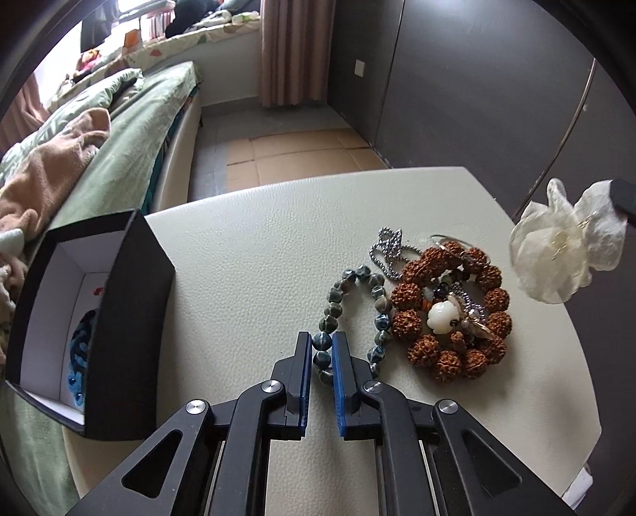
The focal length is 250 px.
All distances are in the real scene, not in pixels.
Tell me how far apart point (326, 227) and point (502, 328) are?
13.7cm

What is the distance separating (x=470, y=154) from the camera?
0.53m

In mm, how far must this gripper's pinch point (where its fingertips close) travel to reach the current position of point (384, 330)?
36

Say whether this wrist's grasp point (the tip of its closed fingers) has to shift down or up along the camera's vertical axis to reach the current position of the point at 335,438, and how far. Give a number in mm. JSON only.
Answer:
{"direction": "down", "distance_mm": 47}

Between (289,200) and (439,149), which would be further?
(439,149)

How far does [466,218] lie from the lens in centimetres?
19.0

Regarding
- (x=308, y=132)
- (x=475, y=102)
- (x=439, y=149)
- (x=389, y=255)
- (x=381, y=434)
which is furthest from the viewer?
(x=308, y=132)

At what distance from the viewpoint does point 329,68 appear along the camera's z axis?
3.741ft

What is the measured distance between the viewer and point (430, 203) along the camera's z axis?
0.20m

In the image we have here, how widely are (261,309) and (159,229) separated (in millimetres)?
115

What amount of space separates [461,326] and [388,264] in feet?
0.21

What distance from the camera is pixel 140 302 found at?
0.10 metres

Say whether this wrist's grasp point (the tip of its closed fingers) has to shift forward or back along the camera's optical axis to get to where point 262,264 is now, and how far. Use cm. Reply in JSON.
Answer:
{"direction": "forward", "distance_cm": 2.3}

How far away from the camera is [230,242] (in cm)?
16.2

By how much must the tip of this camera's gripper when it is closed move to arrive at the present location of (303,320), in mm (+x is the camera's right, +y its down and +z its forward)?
(-9, -10, 6)

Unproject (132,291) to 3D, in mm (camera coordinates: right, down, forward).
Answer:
(-92, 8, 95)

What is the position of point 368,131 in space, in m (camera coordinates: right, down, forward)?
(0.235, -0.697, 1.018)

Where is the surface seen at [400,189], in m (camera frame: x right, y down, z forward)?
(0.073, -0.078, 0.203)

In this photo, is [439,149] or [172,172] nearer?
[172,172]

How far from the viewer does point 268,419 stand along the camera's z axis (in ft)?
0.22

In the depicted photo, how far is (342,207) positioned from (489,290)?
0.12 meters

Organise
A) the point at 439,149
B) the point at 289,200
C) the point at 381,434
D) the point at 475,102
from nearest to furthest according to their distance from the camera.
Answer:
the point at 381,434 < the point at 289,200 < the point at 475,102 < the point at 439,149

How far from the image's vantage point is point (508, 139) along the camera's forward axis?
0.39m

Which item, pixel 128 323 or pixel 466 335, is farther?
pixel 466 335

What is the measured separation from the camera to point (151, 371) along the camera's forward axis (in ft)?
0.34

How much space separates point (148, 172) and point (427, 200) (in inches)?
18.69

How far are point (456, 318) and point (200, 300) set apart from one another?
14.9 cm
